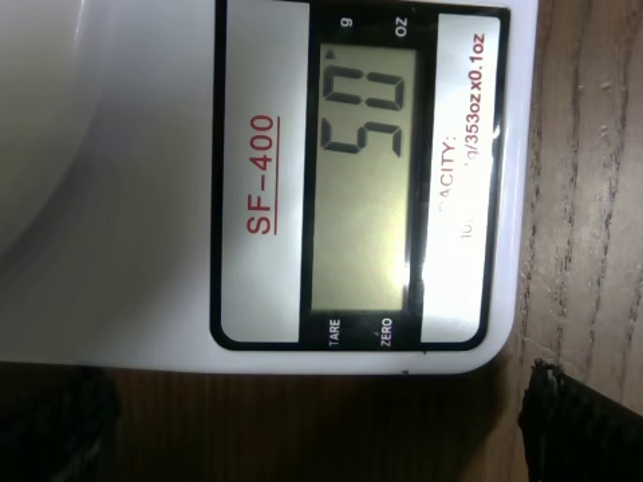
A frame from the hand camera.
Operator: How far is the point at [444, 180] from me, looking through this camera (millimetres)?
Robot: 88
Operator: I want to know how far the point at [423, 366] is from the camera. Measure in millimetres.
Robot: 91
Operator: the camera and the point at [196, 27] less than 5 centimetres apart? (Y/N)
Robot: N
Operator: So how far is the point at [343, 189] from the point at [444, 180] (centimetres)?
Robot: 2
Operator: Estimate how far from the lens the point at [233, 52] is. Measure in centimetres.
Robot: 8
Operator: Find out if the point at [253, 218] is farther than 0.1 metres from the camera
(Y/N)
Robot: N
